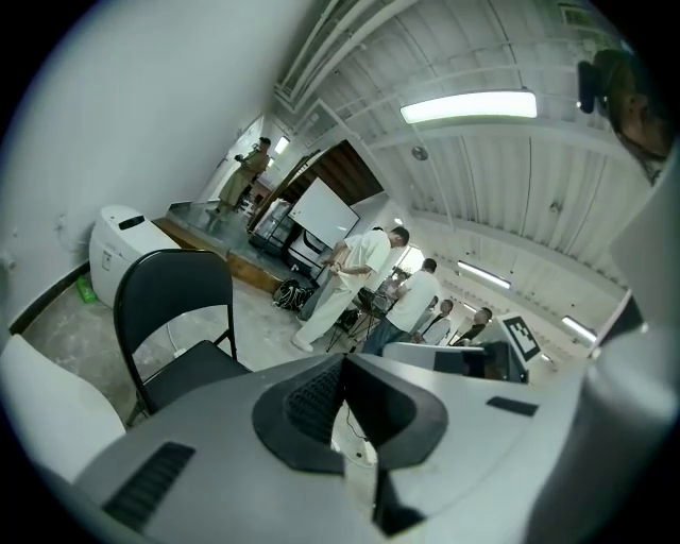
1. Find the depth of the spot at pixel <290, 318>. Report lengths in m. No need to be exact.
2.10
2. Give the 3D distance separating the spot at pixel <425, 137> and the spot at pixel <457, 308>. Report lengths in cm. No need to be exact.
487
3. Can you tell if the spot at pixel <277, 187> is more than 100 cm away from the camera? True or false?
True
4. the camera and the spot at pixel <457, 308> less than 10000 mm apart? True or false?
True
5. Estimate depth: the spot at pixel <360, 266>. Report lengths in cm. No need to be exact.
164
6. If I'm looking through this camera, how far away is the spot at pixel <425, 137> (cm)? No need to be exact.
133
